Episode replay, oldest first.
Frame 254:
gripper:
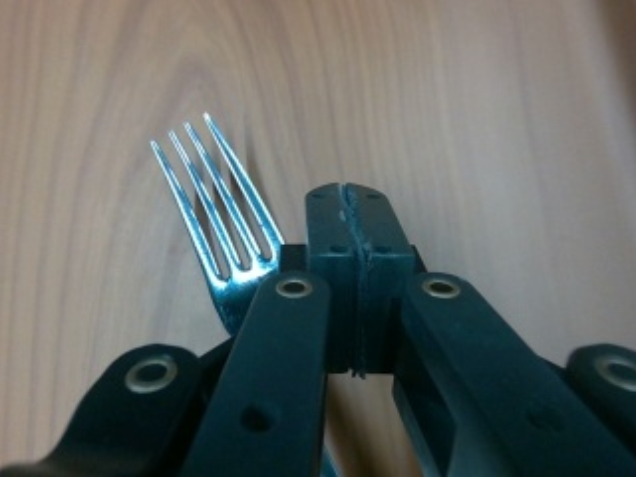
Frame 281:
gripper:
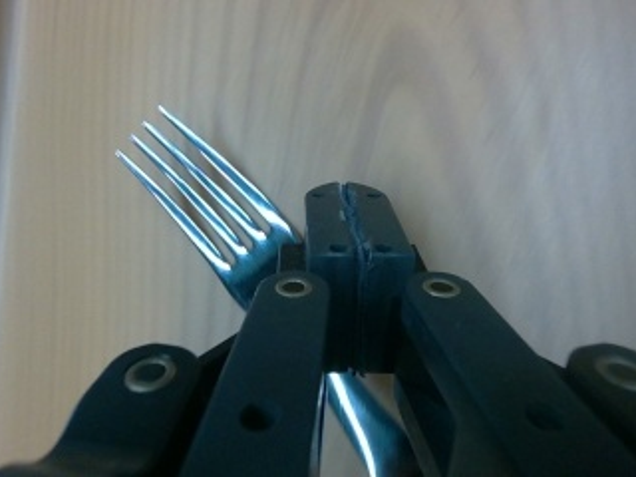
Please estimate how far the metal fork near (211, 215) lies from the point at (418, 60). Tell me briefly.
From the metal fork near (211, 215) to the point at (418, 60) it is 6.9 centimeters.
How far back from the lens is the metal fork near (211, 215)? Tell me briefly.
From where the picture was taken, the metal fork near (211, 215) is about 12.2 centimeters away.
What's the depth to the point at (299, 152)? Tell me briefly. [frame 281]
Looking through the camera, the point at (299, 152) is about 11.8 centimeters away.
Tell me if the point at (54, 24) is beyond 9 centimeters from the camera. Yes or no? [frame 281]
Yes
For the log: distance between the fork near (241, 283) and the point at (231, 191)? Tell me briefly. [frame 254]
distance from the fork near (241, 283) to the point at (231, 191) is roughly 3.0 centimeters
